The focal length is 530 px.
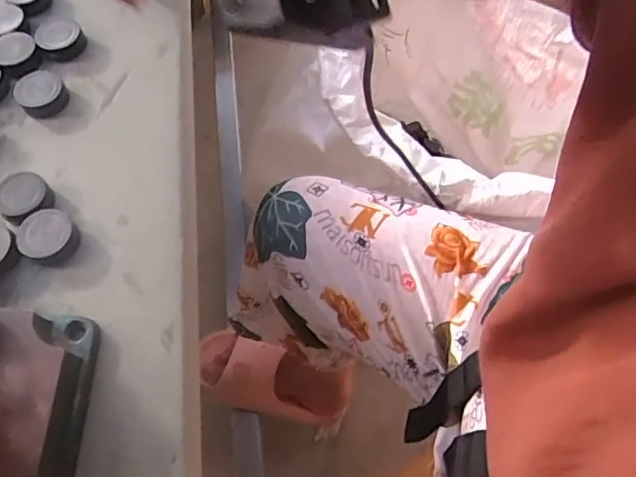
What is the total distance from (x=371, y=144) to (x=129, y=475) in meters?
0.33

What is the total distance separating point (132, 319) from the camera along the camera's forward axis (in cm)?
30.9

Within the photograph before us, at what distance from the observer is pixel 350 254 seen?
42.8 cm

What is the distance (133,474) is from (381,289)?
22.8 cm

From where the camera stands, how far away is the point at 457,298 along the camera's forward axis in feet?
1.36

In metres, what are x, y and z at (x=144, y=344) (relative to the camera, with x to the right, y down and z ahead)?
(-0.099, 0.060, 0.303)

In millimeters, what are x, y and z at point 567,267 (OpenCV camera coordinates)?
(105, 12, 224)

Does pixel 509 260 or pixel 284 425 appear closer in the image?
pixel 509 260

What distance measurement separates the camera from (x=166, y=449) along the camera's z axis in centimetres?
27.6

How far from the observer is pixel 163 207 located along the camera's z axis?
336 millimetres

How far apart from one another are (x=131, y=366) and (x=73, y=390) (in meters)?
0.03

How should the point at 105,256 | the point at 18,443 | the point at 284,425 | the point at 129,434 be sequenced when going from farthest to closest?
the point at 284,425, the point at 105,256, the point at 129,434, the point at 18,443

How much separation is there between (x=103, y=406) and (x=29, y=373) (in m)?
0.04

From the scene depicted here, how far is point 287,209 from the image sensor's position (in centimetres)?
44.6

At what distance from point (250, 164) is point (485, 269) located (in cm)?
42.9

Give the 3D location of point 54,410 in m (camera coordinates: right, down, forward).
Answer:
(-0.136, 0.089, 0.274)

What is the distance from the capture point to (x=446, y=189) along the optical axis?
47.1 cm

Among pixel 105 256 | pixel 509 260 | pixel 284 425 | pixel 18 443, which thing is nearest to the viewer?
pixel 18 443

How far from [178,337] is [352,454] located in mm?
668

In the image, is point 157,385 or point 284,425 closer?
point 157,385

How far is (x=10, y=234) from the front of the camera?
322 millimetres

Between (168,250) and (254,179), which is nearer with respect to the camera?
(168,250)

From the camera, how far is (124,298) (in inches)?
12.39
